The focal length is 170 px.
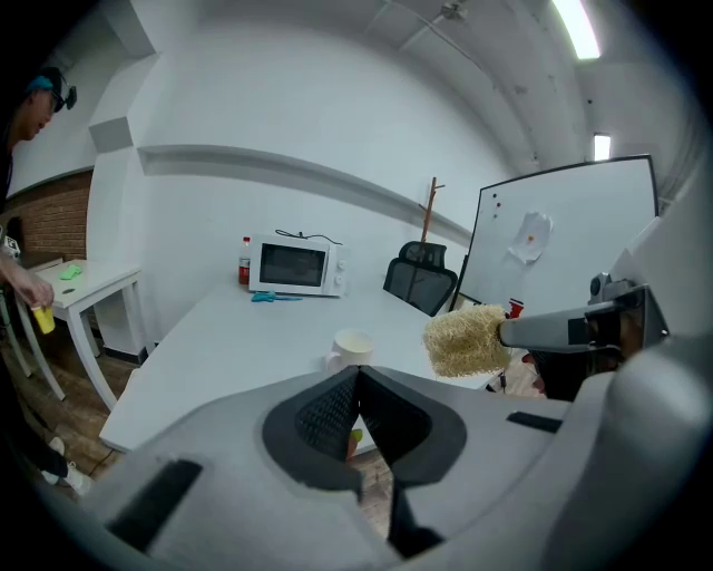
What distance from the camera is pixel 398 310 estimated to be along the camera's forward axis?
2.669 feet

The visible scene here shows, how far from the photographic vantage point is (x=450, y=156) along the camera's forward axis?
1265mm

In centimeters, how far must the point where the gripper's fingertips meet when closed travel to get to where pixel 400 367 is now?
34.4

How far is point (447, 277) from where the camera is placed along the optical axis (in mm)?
890

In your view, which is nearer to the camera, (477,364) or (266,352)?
(477,364)

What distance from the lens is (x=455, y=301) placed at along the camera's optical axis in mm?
1262

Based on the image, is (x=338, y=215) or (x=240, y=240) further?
(x=338, y=215)

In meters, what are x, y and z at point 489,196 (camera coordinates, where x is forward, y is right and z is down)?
(0.983, 0.997, -0.655)

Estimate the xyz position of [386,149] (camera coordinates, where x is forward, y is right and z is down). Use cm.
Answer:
(102.0, 21.2, -97.3)

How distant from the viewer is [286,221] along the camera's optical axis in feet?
3.379

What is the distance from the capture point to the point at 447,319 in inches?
6.54

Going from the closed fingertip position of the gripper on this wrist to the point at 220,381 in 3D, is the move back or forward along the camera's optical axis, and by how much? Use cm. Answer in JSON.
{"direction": "forward", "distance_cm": 12.1}

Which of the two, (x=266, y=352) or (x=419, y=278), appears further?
(x=419, y=278)

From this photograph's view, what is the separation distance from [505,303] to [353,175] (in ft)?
4.053

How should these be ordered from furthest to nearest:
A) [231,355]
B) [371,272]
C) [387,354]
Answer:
[371,272]
[387,354]
[231,355]

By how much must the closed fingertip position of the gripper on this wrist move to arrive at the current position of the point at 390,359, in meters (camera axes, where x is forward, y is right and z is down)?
(0.314, 0.082, 0.150)

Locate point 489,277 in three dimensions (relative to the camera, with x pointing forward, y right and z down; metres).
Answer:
(0.942, 0.878, -0.045)

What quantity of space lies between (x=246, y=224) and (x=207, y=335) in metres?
0.851

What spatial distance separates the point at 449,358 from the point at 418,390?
0.326 feet

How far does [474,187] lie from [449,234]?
63.2 cm

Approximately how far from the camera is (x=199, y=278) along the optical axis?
0.874 metres

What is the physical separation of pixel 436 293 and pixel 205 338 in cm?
103.2

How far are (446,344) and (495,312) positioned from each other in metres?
0.058

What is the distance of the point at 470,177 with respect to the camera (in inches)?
56.62

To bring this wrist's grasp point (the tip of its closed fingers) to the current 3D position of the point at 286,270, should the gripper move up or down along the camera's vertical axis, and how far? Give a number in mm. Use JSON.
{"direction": "up", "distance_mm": 111}

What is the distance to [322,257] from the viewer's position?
71.9cm

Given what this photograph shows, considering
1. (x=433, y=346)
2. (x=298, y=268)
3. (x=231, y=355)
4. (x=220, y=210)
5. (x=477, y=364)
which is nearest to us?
(x=477, y=364)
